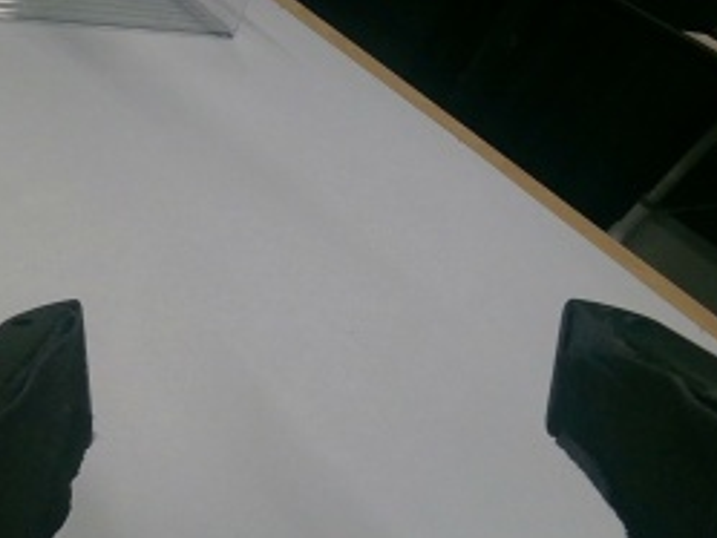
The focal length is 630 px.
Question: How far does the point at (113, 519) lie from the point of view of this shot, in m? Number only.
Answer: 0.148

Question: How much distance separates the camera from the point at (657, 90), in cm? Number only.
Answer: 165.8

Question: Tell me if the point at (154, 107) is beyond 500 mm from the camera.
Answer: no

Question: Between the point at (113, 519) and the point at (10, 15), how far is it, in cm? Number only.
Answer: 28.3

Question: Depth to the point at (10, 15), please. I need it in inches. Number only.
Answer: 12.2

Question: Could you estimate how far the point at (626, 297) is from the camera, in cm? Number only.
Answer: 40.0

